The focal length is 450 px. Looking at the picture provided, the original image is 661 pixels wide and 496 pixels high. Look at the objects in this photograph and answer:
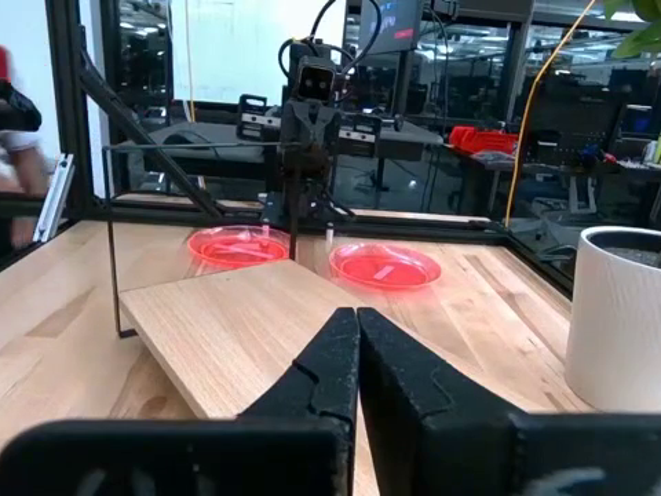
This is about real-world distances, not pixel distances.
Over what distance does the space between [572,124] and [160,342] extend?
240.3 cm

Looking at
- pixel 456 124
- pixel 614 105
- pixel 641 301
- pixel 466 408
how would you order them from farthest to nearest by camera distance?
pixel 456 124 → pixel 614 105 → pixel 641 301 → pixel 466 408

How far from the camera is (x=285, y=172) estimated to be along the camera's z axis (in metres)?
0.70

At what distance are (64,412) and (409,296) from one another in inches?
15.34

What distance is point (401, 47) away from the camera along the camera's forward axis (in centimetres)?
113.8

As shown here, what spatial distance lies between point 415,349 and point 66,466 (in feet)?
0.19

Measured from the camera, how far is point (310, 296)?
1.503 ft

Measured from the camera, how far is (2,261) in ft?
1.80

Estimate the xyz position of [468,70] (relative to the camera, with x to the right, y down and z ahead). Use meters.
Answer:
(1.057, -1.356, 3.460)

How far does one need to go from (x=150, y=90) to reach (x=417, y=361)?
3.66m

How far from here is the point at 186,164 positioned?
102.7 centimetres

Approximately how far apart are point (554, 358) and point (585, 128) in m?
2.17

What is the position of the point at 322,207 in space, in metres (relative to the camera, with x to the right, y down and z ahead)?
(-0.014, -0.072, 0.794)

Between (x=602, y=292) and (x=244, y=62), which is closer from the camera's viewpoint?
(x=602, y=292)

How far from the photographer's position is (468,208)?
3.12 m

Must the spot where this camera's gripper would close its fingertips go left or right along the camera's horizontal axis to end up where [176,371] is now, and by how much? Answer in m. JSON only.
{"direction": "left", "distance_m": 0.118}

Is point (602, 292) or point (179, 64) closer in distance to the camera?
point (602, 292)

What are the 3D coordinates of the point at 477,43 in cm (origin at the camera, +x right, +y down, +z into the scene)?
(110.5, -154.5, 340.9)

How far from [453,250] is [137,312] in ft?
1.72

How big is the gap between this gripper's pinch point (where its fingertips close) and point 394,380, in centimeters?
3.7

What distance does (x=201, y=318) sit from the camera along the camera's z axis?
1.276 feet

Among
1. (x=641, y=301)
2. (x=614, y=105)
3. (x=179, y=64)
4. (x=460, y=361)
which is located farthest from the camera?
(x=179, y=64)

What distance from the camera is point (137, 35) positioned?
10.370ft

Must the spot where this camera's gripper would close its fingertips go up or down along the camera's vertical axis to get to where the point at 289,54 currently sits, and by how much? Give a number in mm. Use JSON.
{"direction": "up", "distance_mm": 272}

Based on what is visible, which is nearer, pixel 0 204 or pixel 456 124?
pixel 0 204

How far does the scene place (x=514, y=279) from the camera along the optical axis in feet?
2.15

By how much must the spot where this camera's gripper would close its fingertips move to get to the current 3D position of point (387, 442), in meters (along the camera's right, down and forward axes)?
(0.003, 0.015, -0.031)
